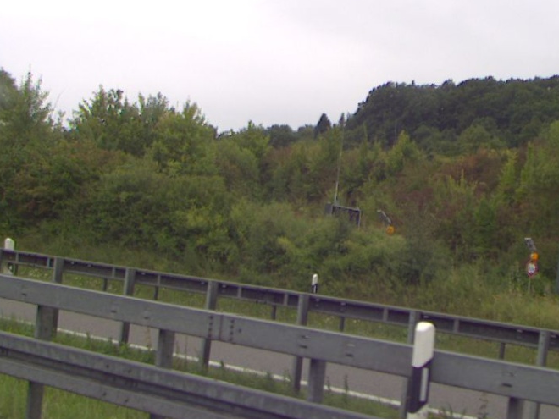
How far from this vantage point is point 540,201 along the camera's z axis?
53200 mm

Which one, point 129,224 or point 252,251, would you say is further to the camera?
point 129,224

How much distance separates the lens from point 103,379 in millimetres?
5946

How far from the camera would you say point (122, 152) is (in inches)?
1230

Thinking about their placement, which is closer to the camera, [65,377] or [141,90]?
[65,377]

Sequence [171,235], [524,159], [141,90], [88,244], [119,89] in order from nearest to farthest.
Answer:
[171,235] < [88,244] < [119,89] < [141,90] < [524,159]

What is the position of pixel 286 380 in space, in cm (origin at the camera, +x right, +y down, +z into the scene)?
(9, 203, 1015)

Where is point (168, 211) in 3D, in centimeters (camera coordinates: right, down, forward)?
(-380, 9, 2919)

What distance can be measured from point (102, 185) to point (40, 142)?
4.80m

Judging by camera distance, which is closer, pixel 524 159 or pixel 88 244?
pixel 88 244

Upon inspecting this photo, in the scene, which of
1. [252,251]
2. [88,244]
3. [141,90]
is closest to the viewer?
[252,251]

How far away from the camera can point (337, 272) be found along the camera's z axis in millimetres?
24081

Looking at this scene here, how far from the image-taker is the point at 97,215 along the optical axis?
31.0 m

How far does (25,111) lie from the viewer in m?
34.7

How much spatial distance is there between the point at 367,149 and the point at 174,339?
74.9 meters

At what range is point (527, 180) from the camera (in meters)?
59.8

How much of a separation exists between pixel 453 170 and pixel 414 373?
65777mm

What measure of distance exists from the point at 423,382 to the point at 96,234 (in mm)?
27354

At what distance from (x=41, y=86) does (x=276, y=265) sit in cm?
1538

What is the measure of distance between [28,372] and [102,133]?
29241mm

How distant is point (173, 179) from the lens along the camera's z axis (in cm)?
2969

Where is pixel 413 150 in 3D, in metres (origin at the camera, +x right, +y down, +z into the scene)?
(12.13, -5.06, 75.34)

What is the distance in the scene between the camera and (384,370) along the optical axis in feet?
16.0
